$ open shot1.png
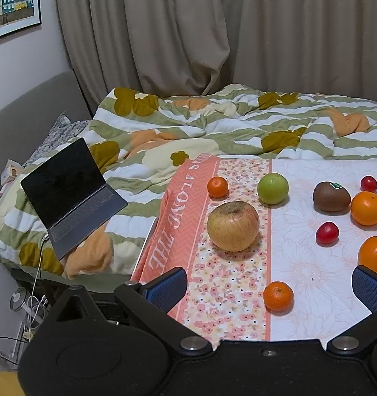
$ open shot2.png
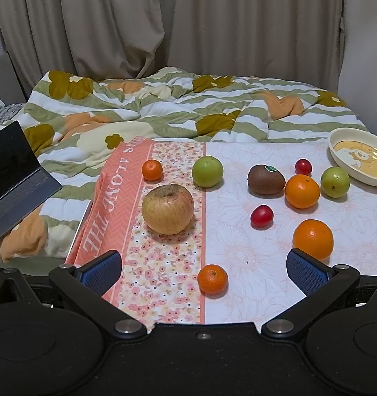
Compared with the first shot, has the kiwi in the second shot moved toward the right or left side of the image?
left
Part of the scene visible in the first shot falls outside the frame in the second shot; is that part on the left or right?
left
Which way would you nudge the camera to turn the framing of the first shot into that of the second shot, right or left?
right
